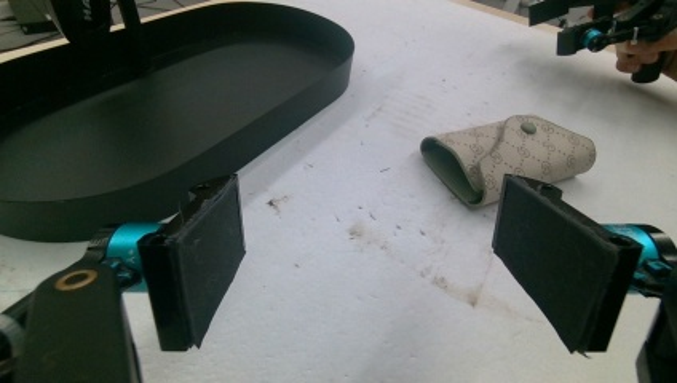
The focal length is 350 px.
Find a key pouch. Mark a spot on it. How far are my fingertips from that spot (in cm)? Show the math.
Where the fingertips would meet: at (368, 214), depth ≈ 11.4 cm
Key pouch: at (526, 147), depth ≈ 22.6 cm
Forward = object depth - fingertip depth = 22.6 - 11.4 = 11.2 cm
Right of the fingertips ≈ 11.3 cm
Down from the fingertips ≈ -3.6 cm
Total distance = sqrt(forward^2 + right^2 + down^2) = sqrt(11.2^2 + 11.3^2 + (-3.6)^2) = 16.3 cm
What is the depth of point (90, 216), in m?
0.160
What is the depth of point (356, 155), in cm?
24.6
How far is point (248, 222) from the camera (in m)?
0.191
